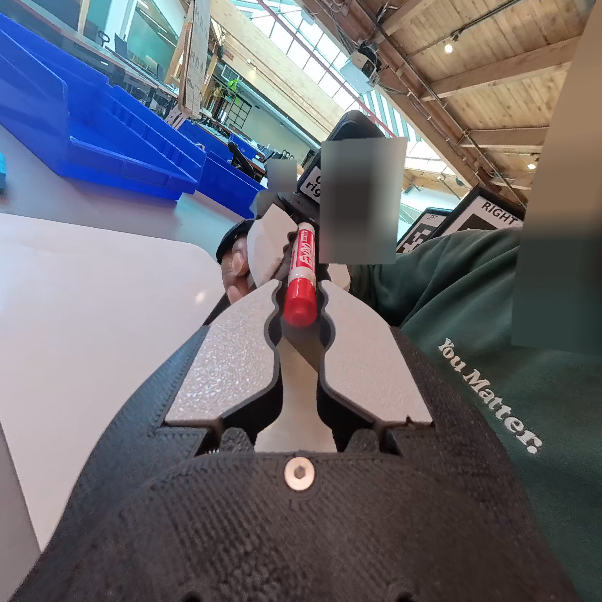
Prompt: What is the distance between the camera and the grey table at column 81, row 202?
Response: ~29.5 centimeters

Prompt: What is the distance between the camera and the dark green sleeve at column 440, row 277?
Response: ~34.2 centimeters

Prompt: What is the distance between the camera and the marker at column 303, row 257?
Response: ~15.8 centimeters

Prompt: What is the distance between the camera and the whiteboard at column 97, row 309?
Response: ~19.3 centimeters

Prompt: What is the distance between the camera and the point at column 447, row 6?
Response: ~300.7 centimeters

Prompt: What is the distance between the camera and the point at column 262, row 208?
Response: ~18.7 centimeters

